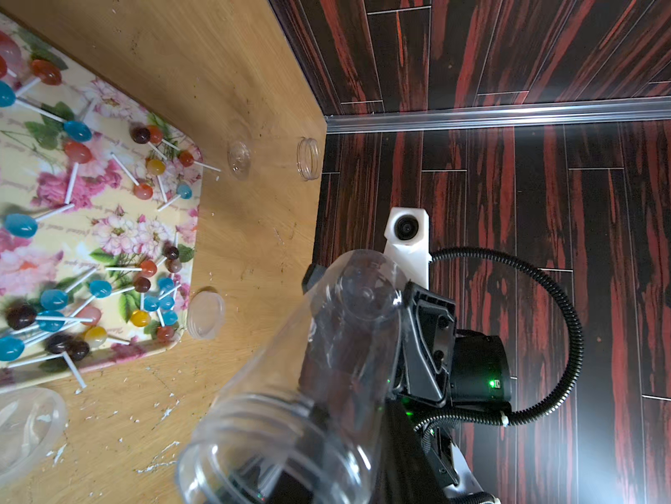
Prompt: Answer this for the image: the spot at (600, 449) closer to the camera than the spot at (61, 220)?
a. No
b. Yes
Response: a. No

Prompt: How far does the camera sit from the spot at (546, 484)?
a. 55.2 cm
b. 117.9 cm
Response: a. 55.2 cm

Prompt: Distance, the spot at (61, 220) to the spot at (600, 449)?
a. 205.8 cm
b. 136.3 cm
c. 90.2 cm
Response: c. 90.2 cm

Prompt: For the log: distance between the spot at (546, 484) and the spot at (235, 23)?
a. 31.7 cm
b. 54.9 cm
c. 95.1 cm
Response: c. 95.1 cm

Prompt: Which is further off, the spot at (235, 23) or the spot at (616, 66)?
a. the spot at (235, 23)
b. the spot at (616, 66)
Response: b. the spot at (616, 66)

Prompt: Range to the spot at (136, 37)?
a. 4.3 cm
b. 14.7 cm
c. 7.9 cm
d. 27.2 cm
Response: d. 27.2 cm

Prompt: how far apart the spot at (616, 66) and the spot at (18, 337)
a. 94.5 cm
b. 202.4 cm
c. 433.5 cm
Response: a. 94.5 cm

